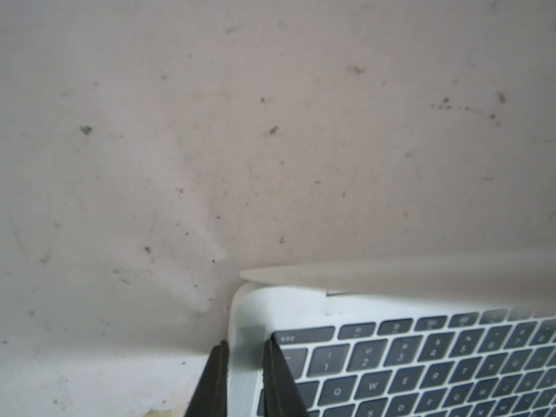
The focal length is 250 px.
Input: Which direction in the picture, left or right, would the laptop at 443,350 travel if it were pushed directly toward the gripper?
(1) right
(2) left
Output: (2) left
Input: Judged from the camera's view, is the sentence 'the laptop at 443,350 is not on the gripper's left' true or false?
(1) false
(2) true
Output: (2) true
